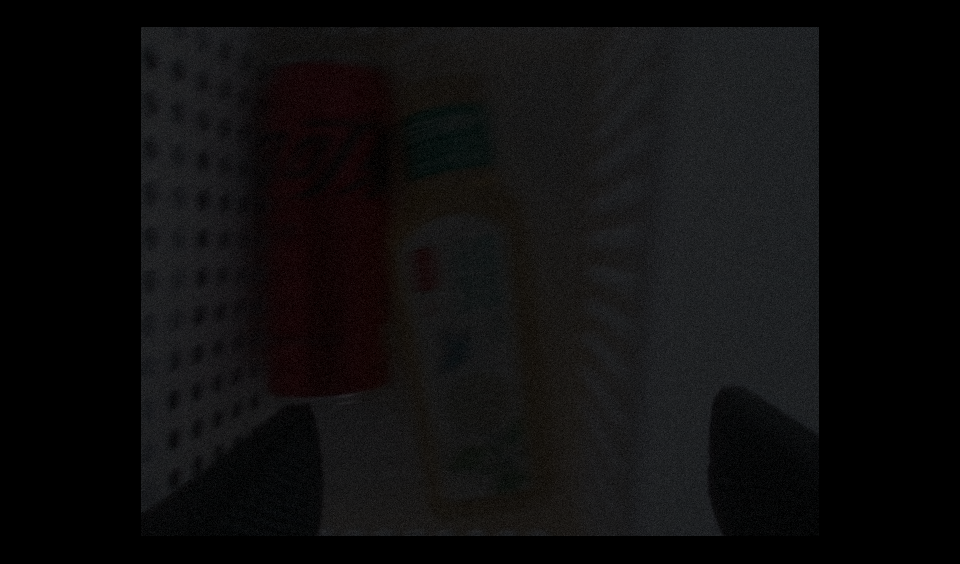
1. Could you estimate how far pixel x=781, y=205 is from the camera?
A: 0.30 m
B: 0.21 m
A
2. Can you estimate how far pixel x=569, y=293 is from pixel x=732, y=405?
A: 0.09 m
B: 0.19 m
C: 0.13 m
B
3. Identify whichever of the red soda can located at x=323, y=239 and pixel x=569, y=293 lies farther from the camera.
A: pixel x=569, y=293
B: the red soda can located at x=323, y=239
A
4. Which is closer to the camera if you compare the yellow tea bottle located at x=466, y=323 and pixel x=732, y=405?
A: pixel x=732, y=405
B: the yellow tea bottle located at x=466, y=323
A
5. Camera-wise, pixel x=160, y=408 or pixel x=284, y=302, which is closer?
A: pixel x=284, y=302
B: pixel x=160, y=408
B
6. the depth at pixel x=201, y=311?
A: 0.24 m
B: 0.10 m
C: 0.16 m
A
